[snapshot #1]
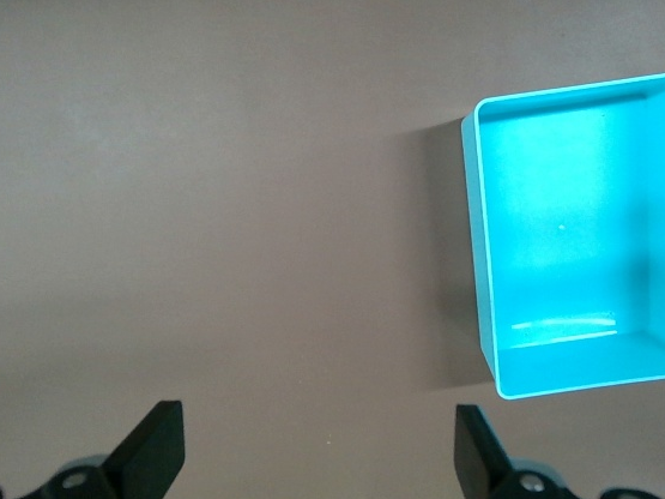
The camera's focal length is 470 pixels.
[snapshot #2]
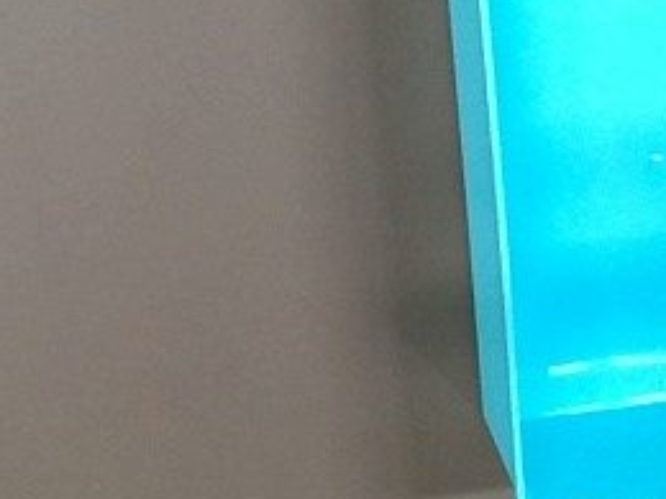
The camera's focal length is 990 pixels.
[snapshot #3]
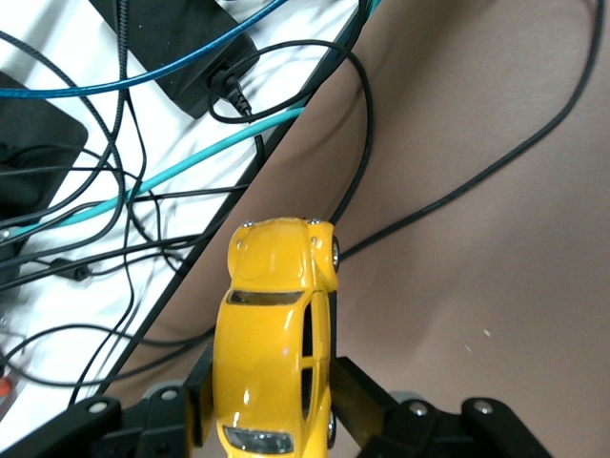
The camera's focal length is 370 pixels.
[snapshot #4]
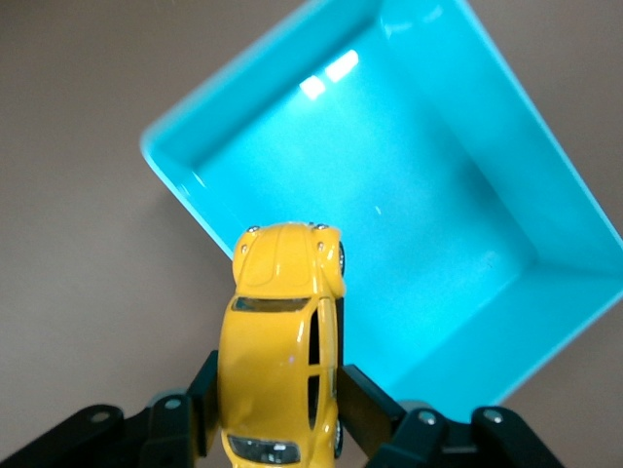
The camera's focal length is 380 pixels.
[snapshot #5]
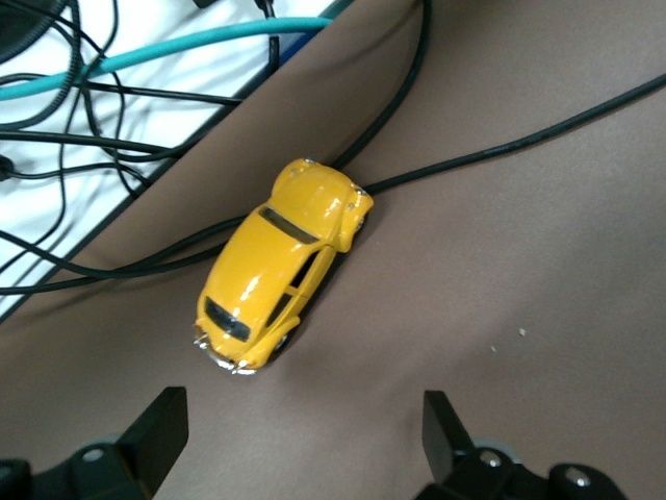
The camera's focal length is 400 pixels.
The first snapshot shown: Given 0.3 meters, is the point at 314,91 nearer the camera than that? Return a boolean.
False
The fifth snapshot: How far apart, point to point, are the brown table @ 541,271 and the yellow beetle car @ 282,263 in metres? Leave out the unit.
0.121
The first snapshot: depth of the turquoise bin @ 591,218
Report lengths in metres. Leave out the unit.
0.558
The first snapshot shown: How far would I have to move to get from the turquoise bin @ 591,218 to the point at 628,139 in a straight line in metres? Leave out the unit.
0.103
